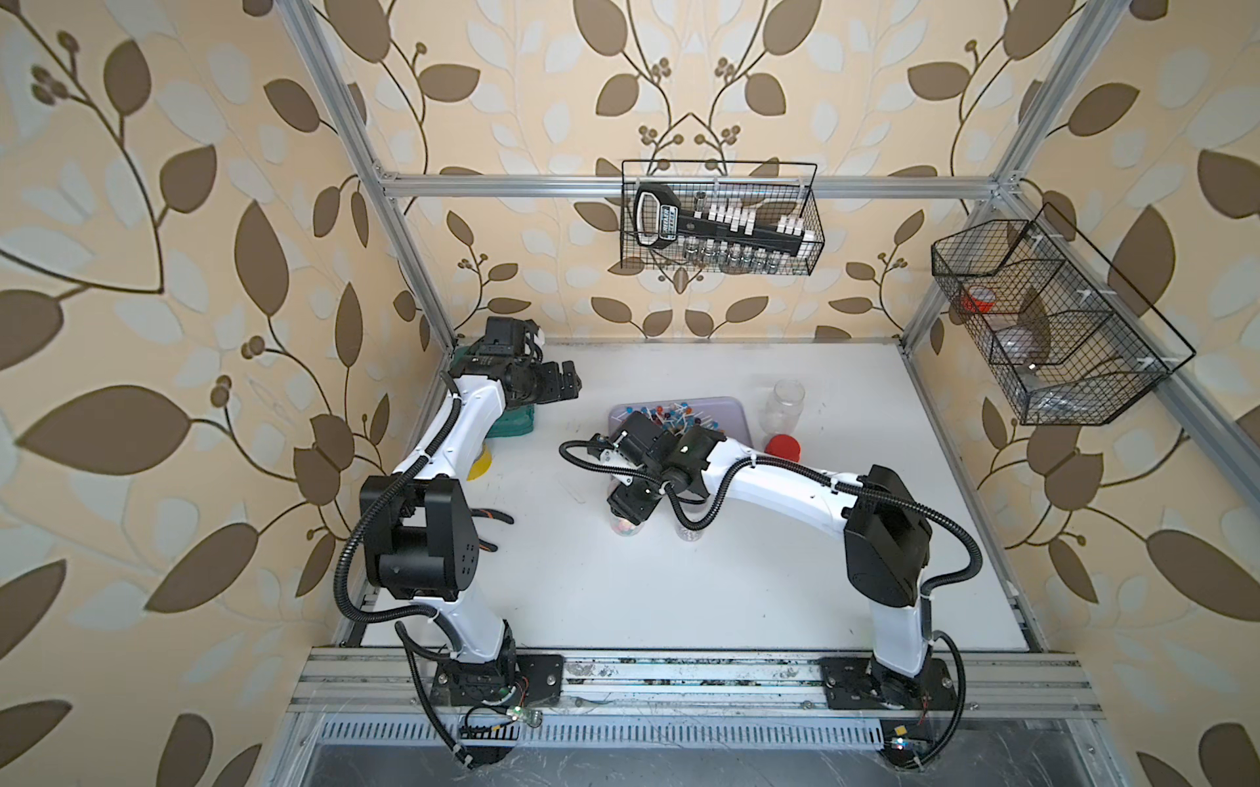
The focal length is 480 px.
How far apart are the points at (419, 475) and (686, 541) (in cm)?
54.5
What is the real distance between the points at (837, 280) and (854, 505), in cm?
76.6
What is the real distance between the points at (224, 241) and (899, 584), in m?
0.91
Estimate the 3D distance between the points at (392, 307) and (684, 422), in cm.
67.0
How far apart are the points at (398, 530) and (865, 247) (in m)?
1.02
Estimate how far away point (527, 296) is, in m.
1.16
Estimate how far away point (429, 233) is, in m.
1.03
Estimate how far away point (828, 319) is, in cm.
120.3
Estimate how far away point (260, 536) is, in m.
0.68
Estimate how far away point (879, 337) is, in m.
1.25
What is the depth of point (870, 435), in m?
1.05
